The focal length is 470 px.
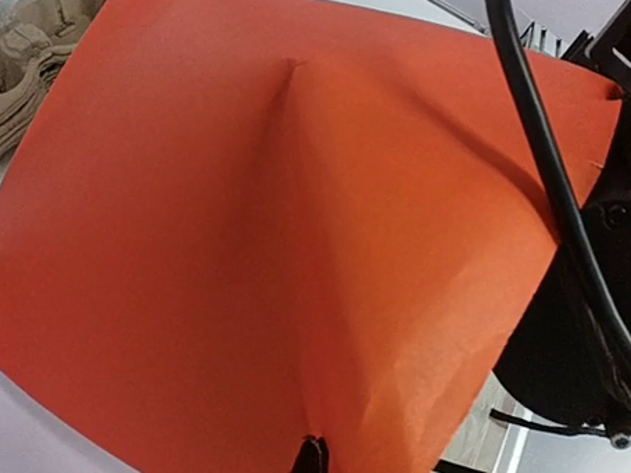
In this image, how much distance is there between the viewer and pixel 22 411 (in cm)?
26.5

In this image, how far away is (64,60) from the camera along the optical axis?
0.310 meters

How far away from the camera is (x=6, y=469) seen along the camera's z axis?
0.800 feet

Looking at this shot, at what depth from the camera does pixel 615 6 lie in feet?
1.705

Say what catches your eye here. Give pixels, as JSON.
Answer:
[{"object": "orange paper bag", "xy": [248, 251]}]

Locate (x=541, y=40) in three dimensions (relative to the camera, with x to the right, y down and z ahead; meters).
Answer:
(0.343, -0.295, 0.617)

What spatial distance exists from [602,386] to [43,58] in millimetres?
381

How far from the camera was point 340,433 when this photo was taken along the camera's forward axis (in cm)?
8.3

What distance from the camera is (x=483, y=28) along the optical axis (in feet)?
2.068

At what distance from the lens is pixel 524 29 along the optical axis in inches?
24.60

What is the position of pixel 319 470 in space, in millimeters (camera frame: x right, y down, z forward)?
(0, 43, 79)

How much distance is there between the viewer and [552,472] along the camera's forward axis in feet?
1.095
